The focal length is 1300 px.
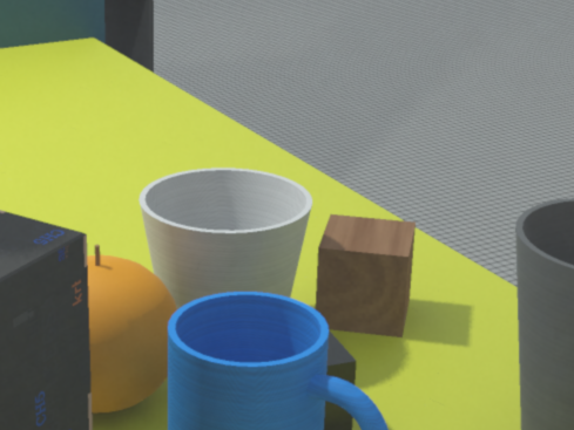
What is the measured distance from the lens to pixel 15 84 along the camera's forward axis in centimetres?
111.1

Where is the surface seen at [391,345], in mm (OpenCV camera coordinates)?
(56, 70, 700)

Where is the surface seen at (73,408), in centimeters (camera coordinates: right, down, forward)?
(-7.5, 6.8, 45.4)

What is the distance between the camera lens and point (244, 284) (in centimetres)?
65.3

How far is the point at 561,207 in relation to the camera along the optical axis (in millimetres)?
604

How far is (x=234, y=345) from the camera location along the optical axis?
22.31 inches

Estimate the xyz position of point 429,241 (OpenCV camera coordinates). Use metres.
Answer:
(0.091, 0.017, 0.830)

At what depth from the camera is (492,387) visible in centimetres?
66.2

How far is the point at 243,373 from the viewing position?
0.501 m

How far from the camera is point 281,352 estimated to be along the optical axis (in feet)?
1.853

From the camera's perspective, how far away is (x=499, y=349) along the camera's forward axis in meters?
0.699

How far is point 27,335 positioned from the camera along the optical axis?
421 millimetres
